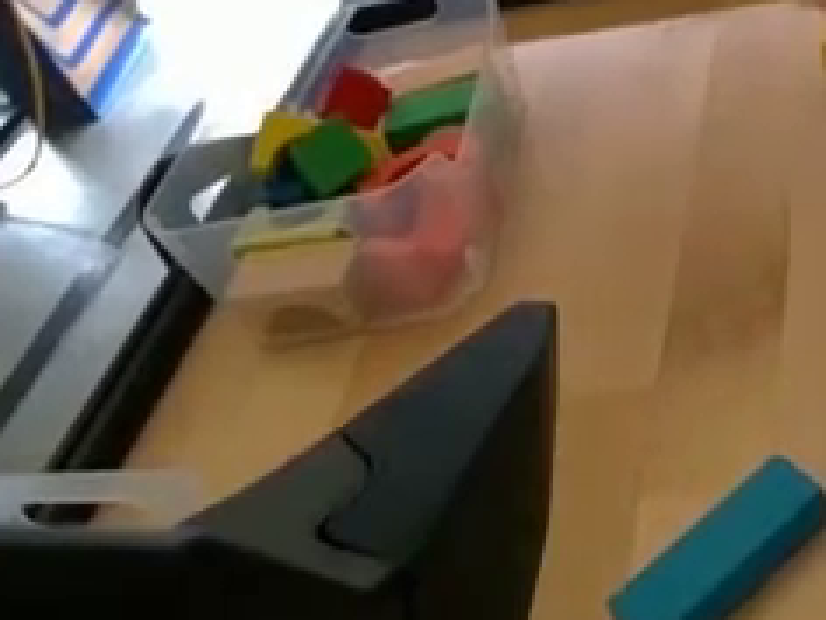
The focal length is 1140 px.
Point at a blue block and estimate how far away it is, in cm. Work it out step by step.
Pixel: (715, 551)
Opposite edges: (691, 527), (754, 597)
Size in the image = √((754 - 691)² + (597 - 527)²) = 94 px
Real size ≈ 2.9 cm
Depth = focal length · real size / size in the image = 1140 · 2.9 / 94 = 35.2 cm
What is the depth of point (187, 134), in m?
2.608
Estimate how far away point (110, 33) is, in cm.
296.7
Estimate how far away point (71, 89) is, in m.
2.799
